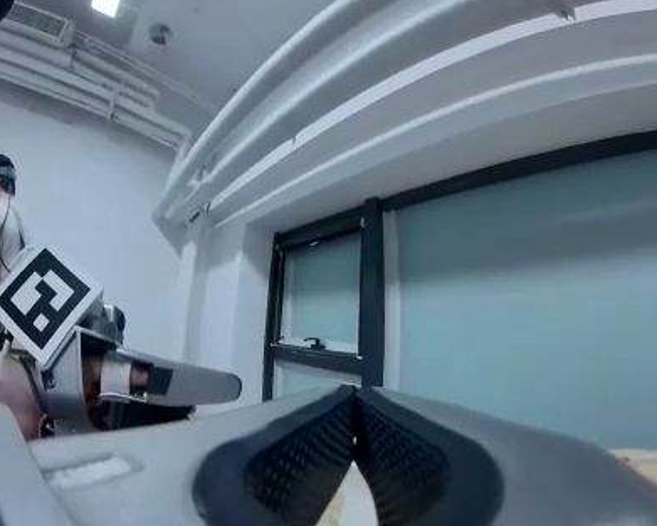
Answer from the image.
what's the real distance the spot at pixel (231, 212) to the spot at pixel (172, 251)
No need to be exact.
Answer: 0.9 metres
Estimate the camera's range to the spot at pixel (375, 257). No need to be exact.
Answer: 1.3 metres
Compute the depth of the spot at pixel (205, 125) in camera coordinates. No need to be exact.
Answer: 2.5 metres
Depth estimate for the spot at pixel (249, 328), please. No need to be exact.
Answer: 1.8 metres
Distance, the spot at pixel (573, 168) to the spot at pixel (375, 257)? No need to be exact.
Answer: 1.0 metres
